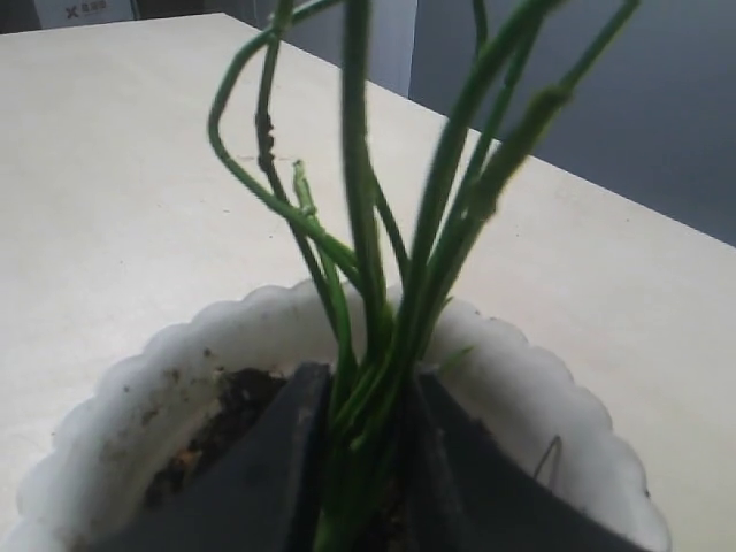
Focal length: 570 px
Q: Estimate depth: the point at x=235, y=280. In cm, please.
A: Estimated at 28.8 cm.
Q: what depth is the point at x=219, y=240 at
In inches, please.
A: It's 12.4 in away.
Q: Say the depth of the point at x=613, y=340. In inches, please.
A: Somewhere near 10.5 in.
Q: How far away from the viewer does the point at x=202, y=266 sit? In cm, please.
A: About 29.6 cm.
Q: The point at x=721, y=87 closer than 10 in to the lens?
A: nope
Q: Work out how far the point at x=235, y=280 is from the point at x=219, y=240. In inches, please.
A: I'd say 1.4 in.
